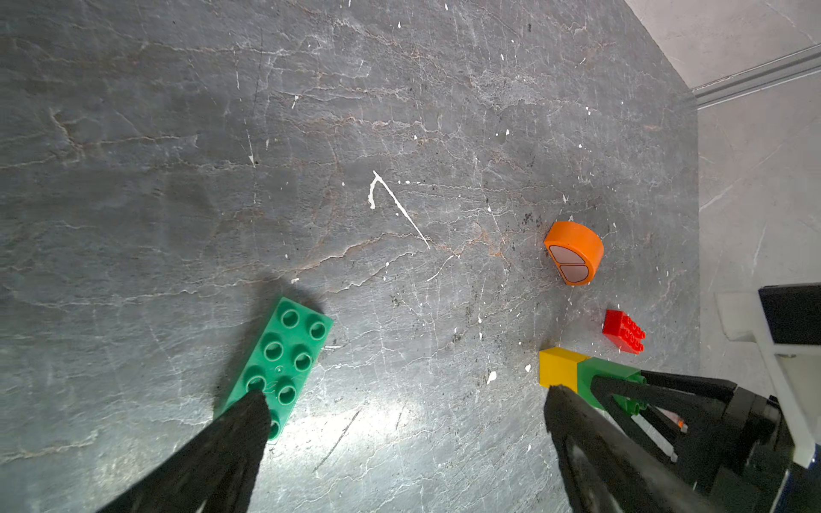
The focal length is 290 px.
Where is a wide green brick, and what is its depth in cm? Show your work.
Pixel: (282, 364)
Opposite edges: (249, 355), (305, 383)
Size in the image = √((305 - 249)² + (383 - 355)²) = 63 px
True size ≈ 3.2 cm
Depth = focal length × true size / size in the image = 290 × 3.2 / 63 = 14.7 cm
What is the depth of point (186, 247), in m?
0.144
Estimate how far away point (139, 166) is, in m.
0.136
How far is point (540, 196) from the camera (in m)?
0.308
